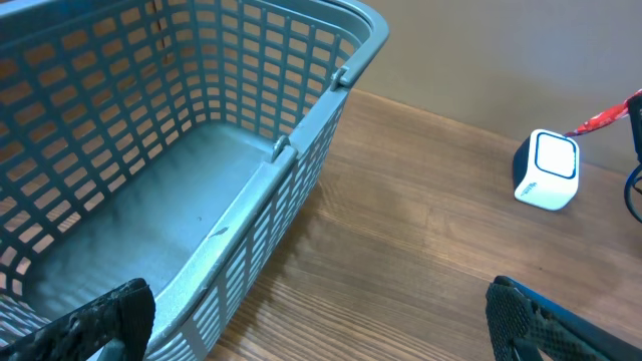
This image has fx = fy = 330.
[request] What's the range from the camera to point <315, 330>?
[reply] 40 cm
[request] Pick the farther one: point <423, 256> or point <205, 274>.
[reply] point <423, 256>
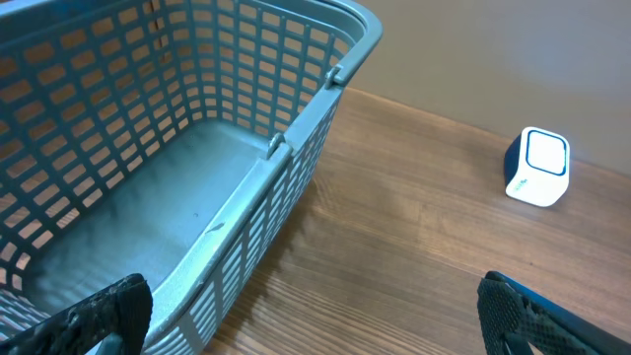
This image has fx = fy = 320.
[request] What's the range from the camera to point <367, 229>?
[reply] 51 cm
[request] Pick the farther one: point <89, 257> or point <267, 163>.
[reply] point <89, 257>
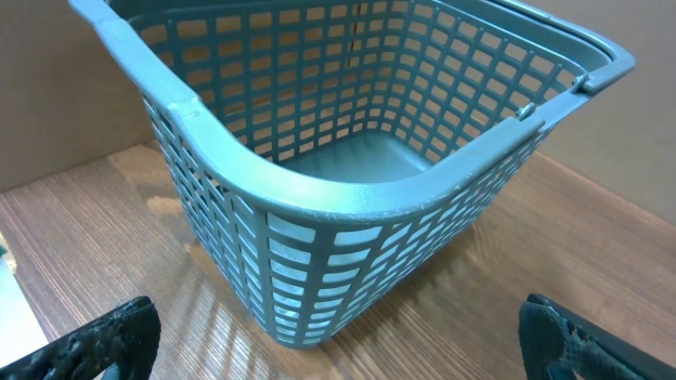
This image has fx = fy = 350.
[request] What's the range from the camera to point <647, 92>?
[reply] 57 cm
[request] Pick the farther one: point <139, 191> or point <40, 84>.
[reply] point <139, 191>
